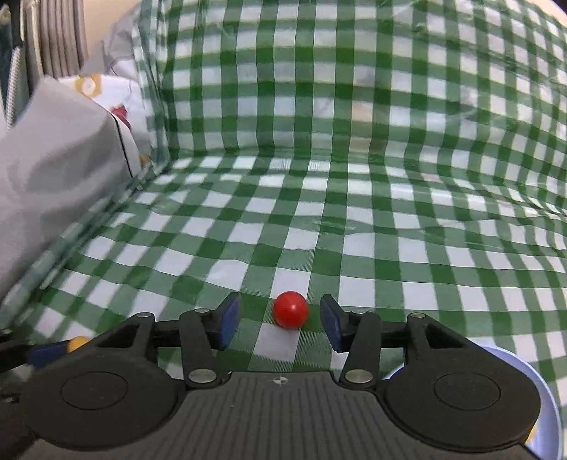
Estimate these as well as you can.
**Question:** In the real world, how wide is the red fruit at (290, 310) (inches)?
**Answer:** Approximately 1.2 in.

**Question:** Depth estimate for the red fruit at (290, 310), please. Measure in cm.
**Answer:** Approximately 20.1 cm.

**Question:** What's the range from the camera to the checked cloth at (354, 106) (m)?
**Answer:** Approximately 0.367 m.

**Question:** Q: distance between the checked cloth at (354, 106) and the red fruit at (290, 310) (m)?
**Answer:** Approximately 0.328 m.

